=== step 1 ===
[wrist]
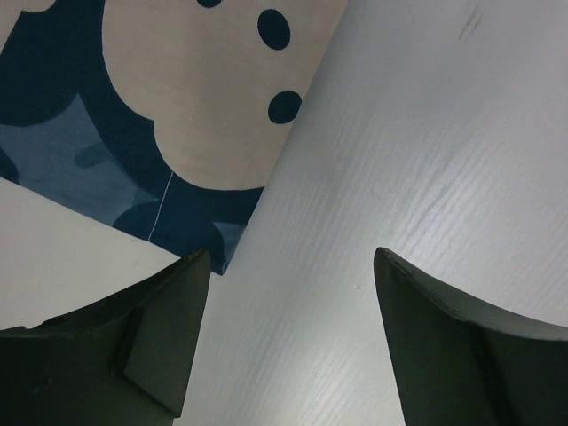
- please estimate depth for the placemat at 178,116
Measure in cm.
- 17 cm
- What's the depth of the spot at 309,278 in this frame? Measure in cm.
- 20 cm
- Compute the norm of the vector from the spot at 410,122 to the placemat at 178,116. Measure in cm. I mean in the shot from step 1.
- 11 cm
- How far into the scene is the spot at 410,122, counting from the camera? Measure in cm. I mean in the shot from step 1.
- 16 cm
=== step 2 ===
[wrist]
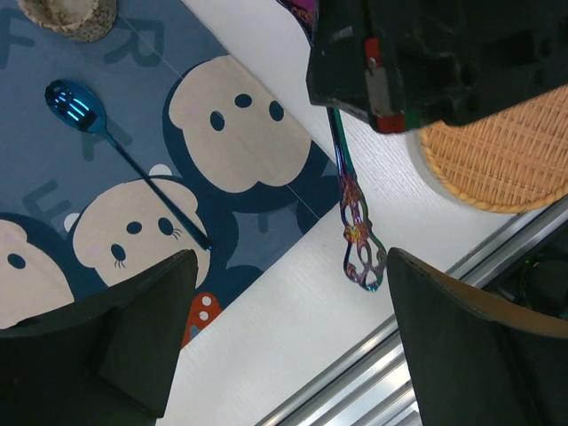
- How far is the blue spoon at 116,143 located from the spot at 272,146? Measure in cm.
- 15 cm
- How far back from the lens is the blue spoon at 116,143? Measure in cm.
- 34 cm
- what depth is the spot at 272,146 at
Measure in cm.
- 34 cm
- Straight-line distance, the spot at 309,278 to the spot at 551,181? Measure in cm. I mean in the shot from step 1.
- 13 cm
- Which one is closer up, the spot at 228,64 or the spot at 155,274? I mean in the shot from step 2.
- the spot at 155,274
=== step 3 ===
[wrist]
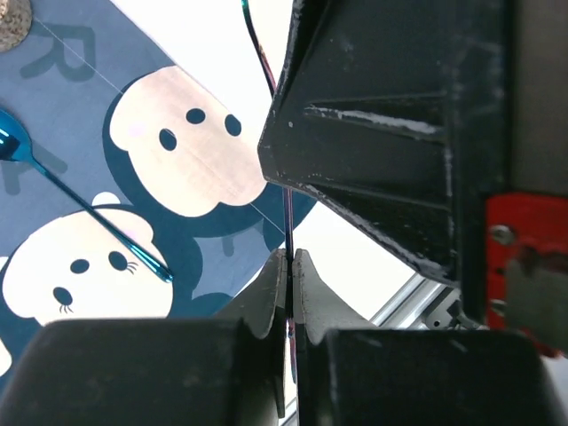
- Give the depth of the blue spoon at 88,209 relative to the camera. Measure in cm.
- 30 cm
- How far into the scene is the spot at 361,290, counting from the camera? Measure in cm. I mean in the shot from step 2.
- 36 cm
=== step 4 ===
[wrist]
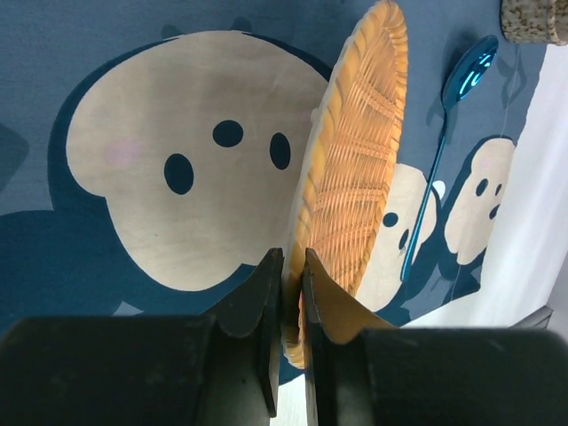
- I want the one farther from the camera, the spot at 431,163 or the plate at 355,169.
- the spot at 431,163
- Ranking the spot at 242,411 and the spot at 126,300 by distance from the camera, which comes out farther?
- the spot at 126,300
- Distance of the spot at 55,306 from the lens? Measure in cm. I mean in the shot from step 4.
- 15 cm
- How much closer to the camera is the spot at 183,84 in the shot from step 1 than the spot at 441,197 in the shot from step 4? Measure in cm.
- 14 cm
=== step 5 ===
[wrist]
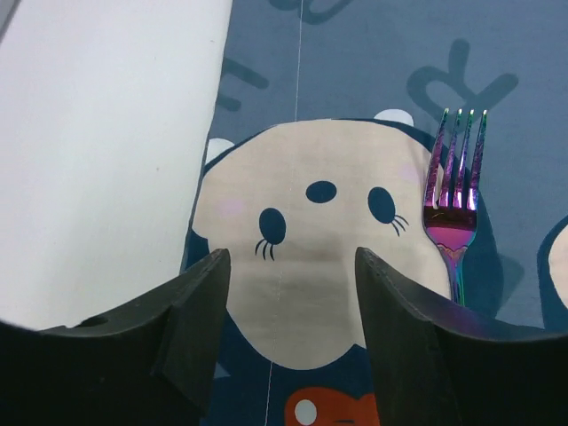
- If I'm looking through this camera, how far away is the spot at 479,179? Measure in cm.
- 18 cm
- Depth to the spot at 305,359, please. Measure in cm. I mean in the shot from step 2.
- 37 cm
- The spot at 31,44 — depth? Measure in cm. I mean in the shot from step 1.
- 17 cm
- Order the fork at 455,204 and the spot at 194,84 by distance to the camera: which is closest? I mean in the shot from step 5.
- the fork at 455,204
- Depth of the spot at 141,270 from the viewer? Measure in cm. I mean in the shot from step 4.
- 17 cm
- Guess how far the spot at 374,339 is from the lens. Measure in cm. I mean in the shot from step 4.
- 3 cm
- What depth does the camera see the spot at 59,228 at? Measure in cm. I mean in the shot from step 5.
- 18 cm
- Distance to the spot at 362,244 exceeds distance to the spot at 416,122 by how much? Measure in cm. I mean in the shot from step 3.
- 29 cm
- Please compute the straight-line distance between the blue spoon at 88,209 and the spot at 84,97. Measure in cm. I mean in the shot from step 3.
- 9 cm
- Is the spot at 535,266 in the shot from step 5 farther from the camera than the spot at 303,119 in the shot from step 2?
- nope
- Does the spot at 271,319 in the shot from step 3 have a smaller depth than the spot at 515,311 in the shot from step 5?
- yep
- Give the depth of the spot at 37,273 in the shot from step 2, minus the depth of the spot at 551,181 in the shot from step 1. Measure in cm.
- 18 cm
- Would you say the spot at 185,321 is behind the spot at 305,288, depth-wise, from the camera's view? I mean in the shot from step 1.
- nope
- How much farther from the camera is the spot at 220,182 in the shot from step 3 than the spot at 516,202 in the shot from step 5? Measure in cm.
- 14 cm
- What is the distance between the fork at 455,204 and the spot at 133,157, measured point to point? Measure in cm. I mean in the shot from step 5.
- 18 cm
